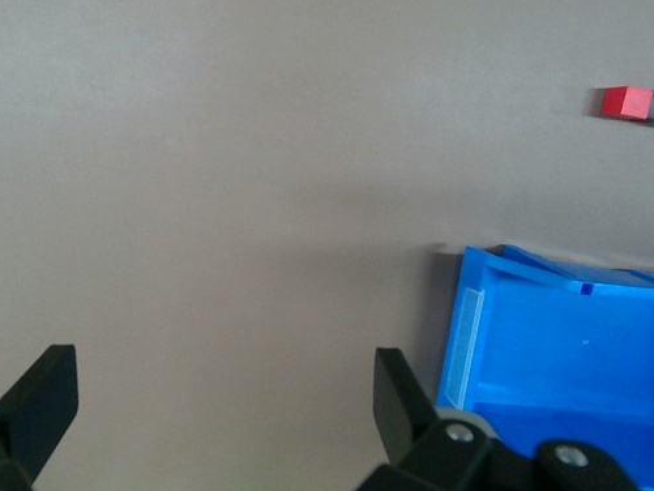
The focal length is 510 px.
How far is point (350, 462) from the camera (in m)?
0.69
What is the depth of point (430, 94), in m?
0.63
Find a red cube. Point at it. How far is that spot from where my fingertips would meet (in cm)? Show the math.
Where the fingertips would meet: at (226, 379), depth ≈ 16.4 cm
Red cube: at (627, 101), depth ≈ 60.7 cm
Ahead = object depth − fingertip depth = 60.7 − 16.4 = 44.3 cm
Right of the fingertips ≈ 45.7 cm
Down from the fingertips ≈ -16.8 cm
Distance = √(ahead² + right² + down²) = √(44.3² + 45.7² + (-16.8)²) = 65.8 cm
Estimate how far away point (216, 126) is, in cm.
62.6
